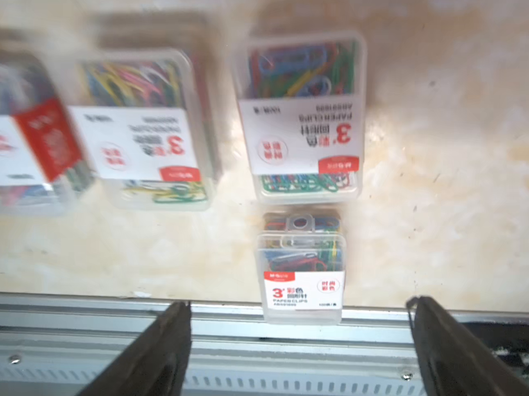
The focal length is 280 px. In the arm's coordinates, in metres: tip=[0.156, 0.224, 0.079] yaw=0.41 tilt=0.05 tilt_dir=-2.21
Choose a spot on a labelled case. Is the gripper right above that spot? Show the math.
Labelled case: at (300, 244)
Where the gripper would land: (306, 195)
Offset right in the picture: about -0.002 m
Offset up in the picture: about -0.021 m
Picture right, in the arm's axes = (cos(yaw), sin(yaw)) = (cos(0.41), sin(0.41)) = (0.917, 0.399)
Picture up, in the arm's axes = (-sin(yaw), cos(yaw)) = (-0.399, 0.917)
Move = offset right * picture right + offset up * picture up = -0.002 * (0.917, 0.399) + (-0.021) * (-0.399, 0.917) = (0.007, -0.020) m
Goal = tip + move = (0.156, 0.224) + (0.007, -0.020) = (0.163, 0.204) m
Length of the move = sqrt(0.007^2 + (-0.020)^2) = 0.021 m
Lined up (within 0.02 m)? 0.021 >= 0.02, so no
